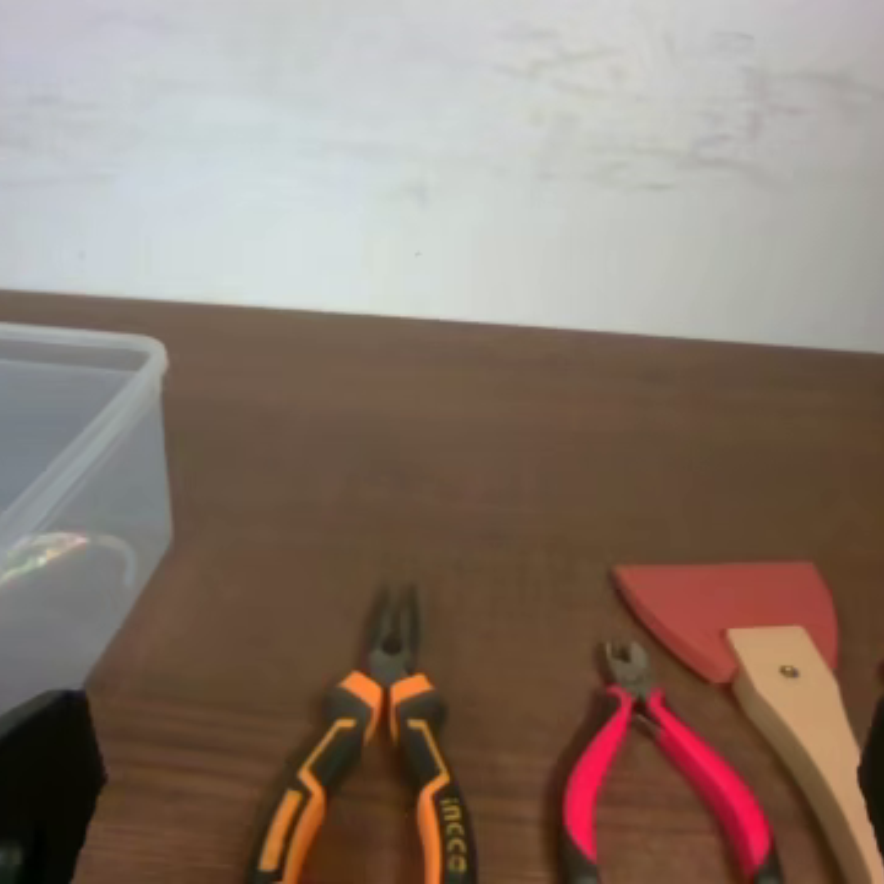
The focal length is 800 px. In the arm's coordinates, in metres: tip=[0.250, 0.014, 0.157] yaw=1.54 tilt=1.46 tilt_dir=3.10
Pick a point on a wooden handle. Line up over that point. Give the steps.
Wooden handle: at (787, 686)
Spot straight below the gripper: below the image
Gap right in the image ~ 0.129 m
Gap up in the image ~ 0.148 m
Image right, in the arm's axes = (cos(yaw), sin(yaw)) = (cos(1.54), sin(1.54)) = (0.031, 1.000)
Image up, in the arm's axes = (-sin(yaw), cos(yaw)) = (-1.000, 0.031)
Move = gap right * image right + gap up * image up = 0.129 * (0.031, 1.000) + 0.148 * (-1.000, 0.031) = (-0.144, 0.134) m
Target = tip + move = (0.250, 0.014) + (-0.144, 0.134) = (0.106, 0.148) m
Distance to move = sqrt((-0.144)**2 + 0.134**2) = 0.197 m
Already lined up (within 0.02 m)? 0.197 >= 0.02, so no
